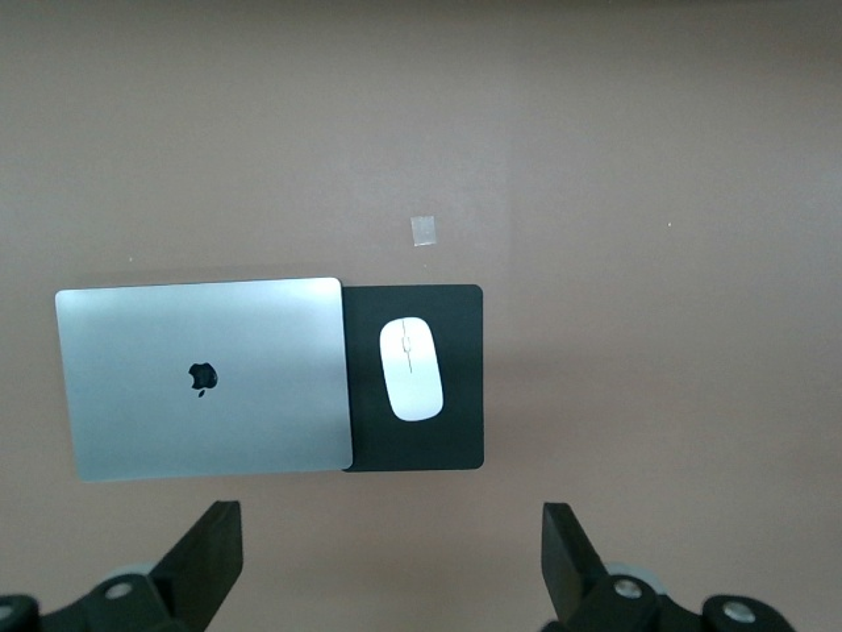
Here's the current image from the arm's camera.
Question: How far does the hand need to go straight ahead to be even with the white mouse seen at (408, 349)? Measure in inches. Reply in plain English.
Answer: Roughly 14.8 in.

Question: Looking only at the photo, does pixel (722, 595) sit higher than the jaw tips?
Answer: No.

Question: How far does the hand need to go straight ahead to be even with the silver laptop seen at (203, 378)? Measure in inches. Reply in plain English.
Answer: Roughly 14.8 in.

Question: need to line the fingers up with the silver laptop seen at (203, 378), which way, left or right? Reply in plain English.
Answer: I'd say left.

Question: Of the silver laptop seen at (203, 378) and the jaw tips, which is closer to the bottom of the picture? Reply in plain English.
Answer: The jaw tips are closer to the bottom edge than the silver laptop seen at (203, 378).

